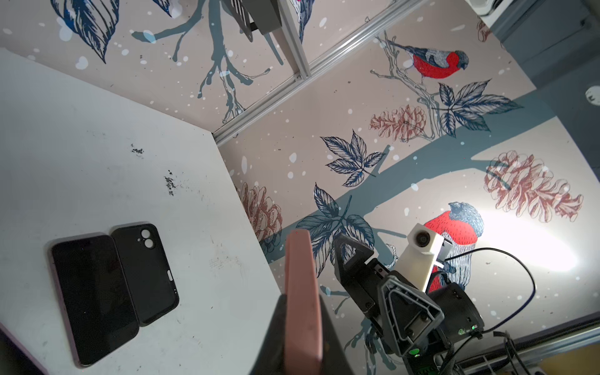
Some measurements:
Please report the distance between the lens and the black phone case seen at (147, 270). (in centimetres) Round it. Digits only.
36
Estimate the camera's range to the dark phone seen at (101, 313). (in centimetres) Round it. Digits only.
28
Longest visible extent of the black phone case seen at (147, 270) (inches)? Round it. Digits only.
6
